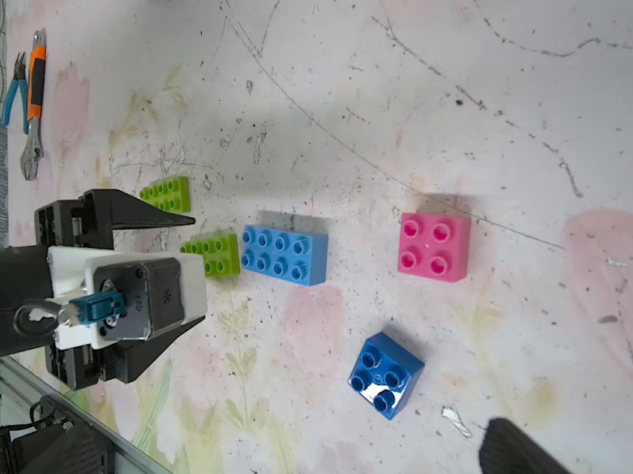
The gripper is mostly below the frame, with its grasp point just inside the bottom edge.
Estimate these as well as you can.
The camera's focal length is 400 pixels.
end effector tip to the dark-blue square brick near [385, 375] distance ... 15cm
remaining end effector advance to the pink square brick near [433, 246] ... 12cm
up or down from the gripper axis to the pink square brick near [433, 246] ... down
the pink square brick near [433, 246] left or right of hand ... right
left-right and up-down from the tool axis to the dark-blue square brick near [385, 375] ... 6cm right, 9cm down
